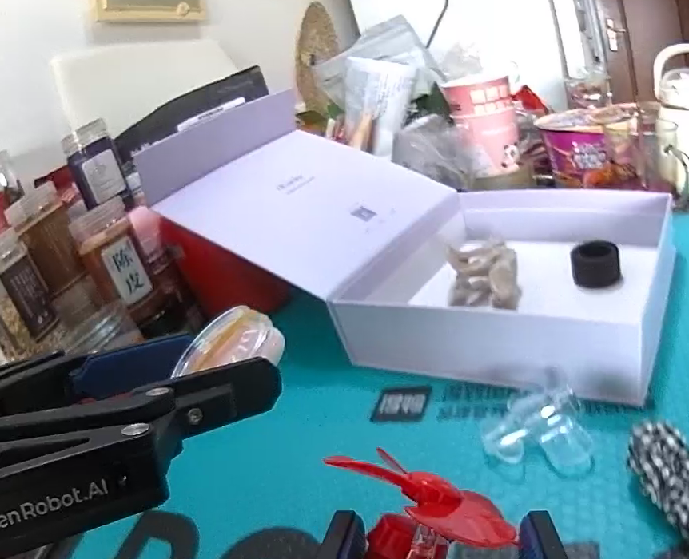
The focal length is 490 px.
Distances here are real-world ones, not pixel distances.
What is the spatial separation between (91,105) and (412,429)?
0.602m

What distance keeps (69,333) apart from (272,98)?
32.8cm

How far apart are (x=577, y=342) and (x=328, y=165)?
0.344 m

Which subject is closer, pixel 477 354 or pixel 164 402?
pixel 164 402

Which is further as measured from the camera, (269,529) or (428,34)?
(428,34)

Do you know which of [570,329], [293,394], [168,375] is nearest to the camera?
[168,375]

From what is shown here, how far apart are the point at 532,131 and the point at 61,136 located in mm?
603

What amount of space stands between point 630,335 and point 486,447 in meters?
0.101

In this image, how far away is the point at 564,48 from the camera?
961 mm

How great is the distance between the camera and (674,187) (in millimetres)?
442

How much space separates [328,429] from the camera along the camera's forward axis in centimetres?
32.2

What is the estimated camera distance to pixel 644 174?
43.9 centimetres

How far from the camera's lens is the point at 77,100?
570 mm

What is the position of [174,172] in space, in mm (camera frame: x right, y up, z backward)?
(-171, 113, -468)

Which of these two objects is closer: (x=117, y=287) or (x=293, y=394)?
(x=293, y=394)

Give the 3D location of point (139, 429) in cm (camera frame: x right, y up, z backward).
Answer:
(-5.0, -3.2, -10.7)

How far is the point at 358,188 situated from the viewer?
486mm

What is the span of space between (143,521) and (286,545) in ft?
0.431

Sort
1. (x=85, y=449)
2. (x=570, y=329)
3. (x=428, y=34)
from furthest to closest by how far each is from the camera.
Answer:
(x=428, y=34), (x=570, y=329), (x=85, y=449)

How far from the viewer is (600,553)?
0.171 m

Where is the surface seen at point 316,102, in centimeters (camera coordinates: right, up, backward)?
(-5.8, 31.1, -82.6)

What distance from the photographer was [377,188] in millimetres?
491

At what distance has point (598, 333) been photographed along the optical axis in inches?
9.50
